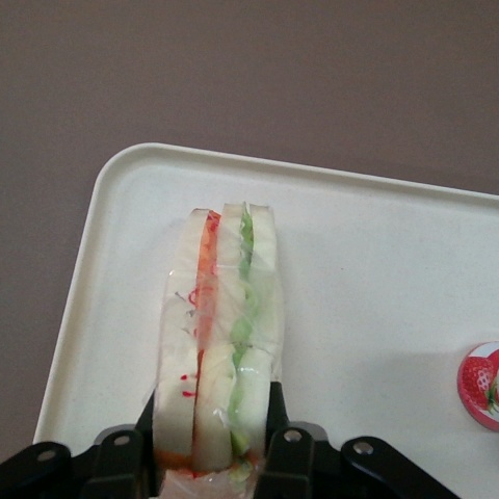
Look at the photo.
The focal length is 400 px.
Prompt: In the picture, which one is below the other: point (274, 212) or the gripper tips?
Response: The gripper tips

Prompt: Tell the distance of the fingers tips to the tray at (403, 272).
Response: Approximately 146 mm

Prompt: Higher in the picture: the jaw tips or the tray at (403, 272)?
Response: The tray at (403, 272)

